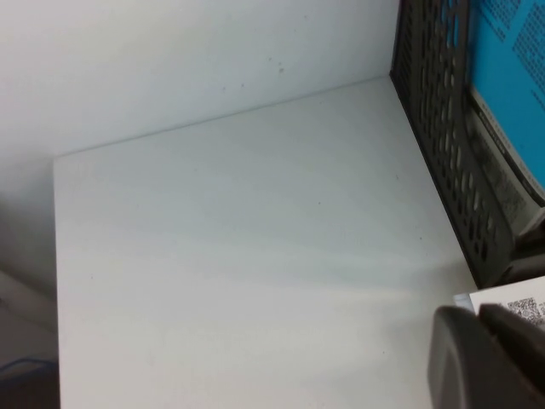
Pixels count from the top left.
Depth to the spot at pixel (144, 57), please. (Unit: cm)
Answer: 48cm, roughly.
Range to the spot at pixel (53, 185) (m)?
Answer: Its depth is about 0.62m.
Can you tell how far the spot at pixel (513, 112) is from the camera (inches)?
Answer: About 14in.
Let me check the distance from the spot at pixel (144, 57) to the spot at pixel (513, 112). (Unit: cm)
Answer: Straight line: 32cm.
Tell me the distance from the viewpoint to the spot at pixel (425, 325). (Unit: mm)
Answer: It's 463mm away.
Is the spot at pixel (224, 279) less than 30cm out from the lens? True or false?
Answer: false
